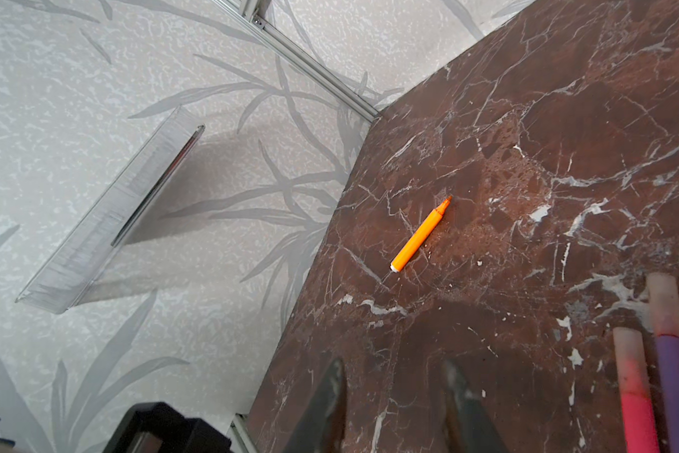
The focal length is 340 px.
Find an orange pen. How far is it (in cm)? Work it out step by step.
Position in the image: (435, 216)
Opposite edges: (392, 270), (451, 196)
Size in the image = √((451 - 392)² + (270 - 196)²) = 95 px
Actual size ≈ 12.2 cm
Distance = focal length · actual size / size in the image = 340 · 12.2 / 95 = 43.7 cm
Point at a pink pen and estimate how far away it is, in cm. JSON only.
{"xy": [628, 345], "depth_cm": 20.9}
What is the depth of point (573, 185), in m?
0.311
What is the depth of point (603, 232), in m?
0.268
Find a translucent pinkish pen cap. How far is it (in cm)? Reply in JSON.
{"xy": [668, 322], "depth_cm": 19.9}
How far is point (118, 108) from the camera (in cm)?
66.1
